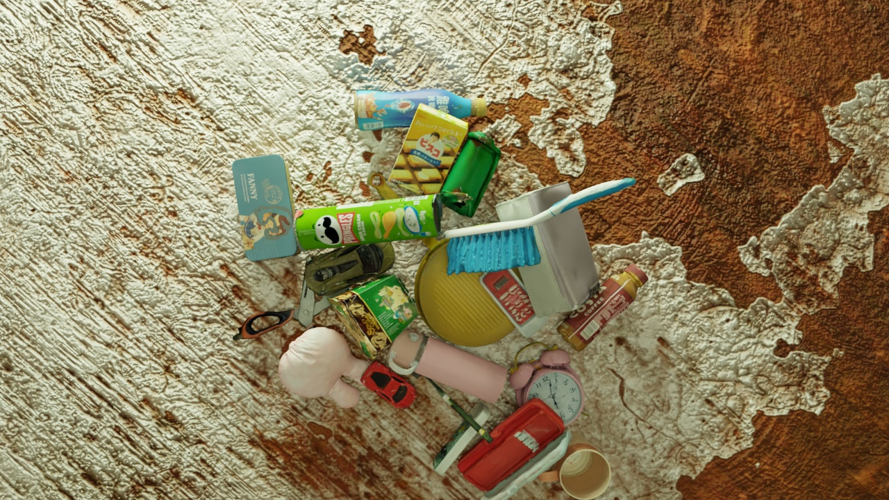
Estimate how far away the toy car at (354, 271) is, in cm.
106.8
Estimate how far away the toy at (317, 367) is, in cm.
105.8
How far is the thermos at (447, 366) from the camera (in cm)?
106.5
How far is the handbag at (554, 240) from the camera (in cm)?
104.9
